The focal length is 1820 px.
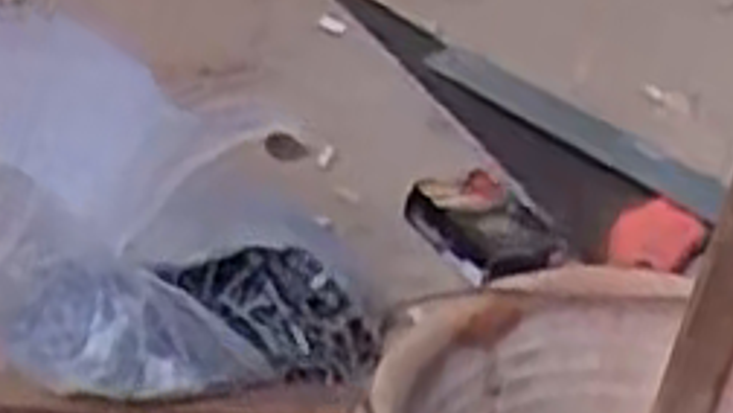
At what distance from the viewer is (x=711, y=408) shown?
862mm

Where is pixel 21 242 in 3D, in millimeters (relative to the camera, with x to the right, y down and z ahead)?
(-182, 19, 963)

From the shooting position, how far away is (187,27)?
137.4 centimetres

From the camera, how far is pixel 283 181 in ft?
3.83

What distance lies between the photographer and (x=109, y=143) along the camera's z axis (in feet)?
3.27

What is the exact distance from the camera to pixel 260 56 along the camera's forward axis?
4.335 feet

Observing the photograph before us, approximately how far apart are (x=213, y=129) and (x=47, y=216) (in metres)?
0.10

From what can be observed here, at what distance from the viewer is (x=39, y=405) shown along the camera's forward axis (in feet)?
3.24

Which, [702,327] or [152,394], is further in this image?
[152,394]

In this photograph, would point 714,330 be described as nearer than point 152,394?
Yes

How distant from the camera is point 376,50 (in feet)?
4.30

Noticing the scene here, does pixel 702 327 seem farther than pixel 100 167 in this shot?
No

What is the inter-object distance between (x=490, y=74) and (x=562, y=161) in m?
0.09

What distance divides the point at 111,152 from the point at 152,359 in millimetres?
116

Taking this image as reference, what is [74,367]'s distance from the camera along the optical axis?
3.233ft

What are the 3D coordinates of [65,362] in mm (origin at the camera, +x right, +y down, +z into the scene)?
(-163, 84, 988)

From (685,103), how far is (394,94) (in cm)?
20.3

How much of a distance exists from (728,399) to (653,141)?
37.6cm

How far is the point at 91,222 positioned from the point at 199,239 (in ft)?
0.23

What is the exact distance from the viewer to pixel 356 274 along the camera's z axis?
3.463ft

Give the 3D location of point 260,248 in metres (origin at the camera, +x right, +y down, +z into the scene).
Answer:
(-0.060, 0.024, 1.037)
